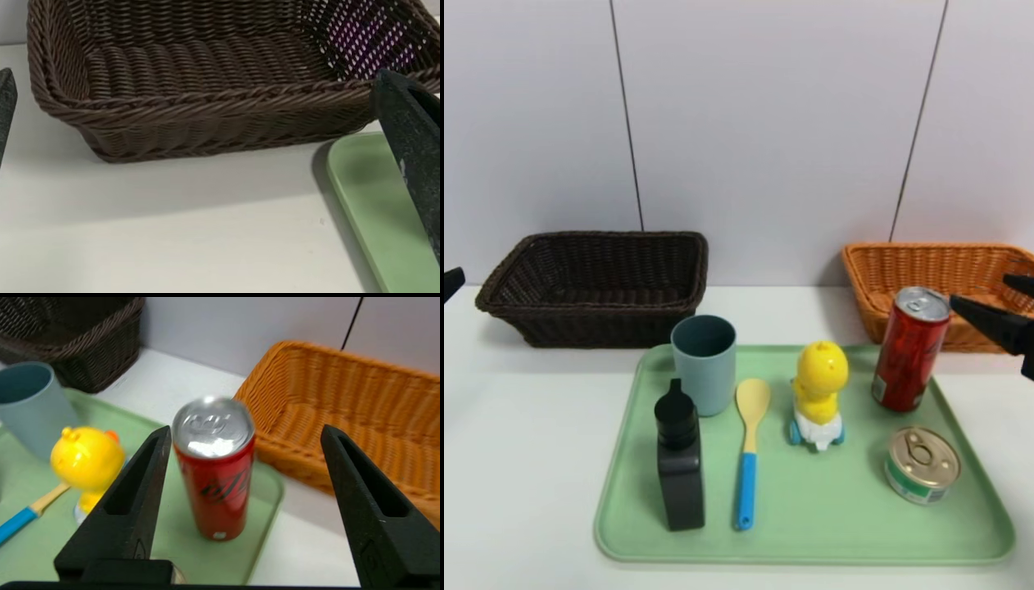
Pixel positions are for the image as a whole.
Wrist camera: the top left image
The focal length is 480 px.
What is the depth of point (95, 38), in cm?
45.0
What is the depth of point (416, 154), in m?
0.10
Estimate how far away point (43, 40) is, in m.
0.33
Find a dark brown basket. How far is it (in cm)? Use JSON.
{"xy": [245, 112], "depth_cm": 29.8}
